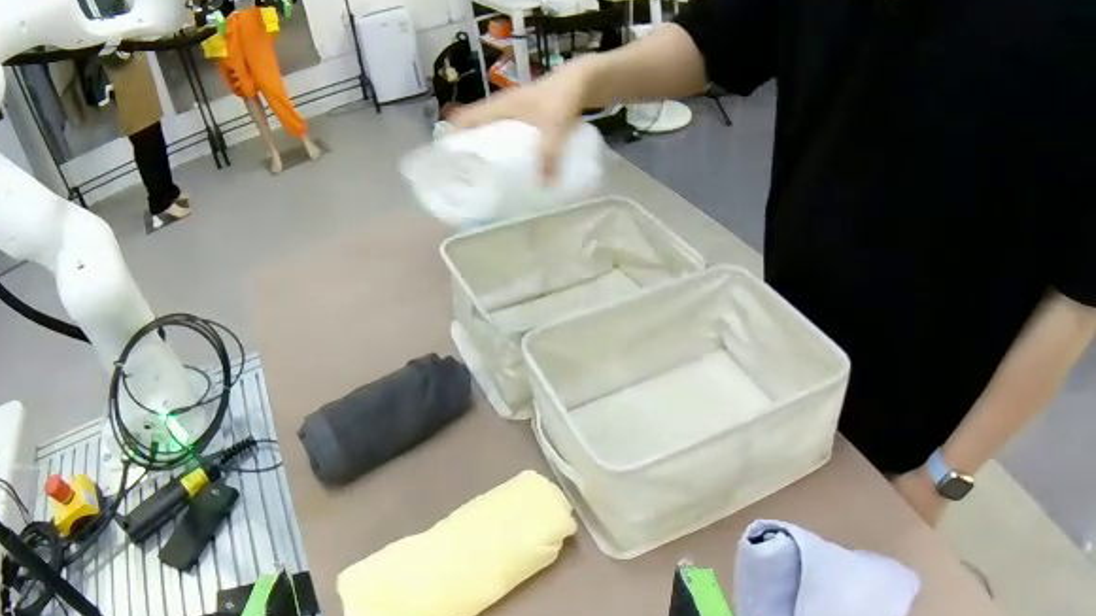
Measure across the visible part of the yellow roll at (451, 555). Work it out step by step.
True span ≈ 9.0 cm
Endpoints: (435, 524), (481, 609)
Apparent span = √((481 − 435)² + (609 − 524)²) = 97 px
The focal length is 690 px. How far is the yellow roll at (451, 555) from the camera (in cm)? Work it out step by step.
Depth = focal length × true span / apparent span = 690 × 9.0 / 97 = 64.0 cm
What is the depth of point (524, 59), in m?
3.110
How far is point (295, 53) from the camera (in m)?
3.922
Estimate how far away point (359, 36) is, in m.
3.834
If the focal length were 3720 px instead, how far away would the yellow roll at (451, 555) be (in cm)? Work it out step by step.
Depth = focal length × true span / apparent span = 3720 × 9.0 / 97 = 345.2 cm
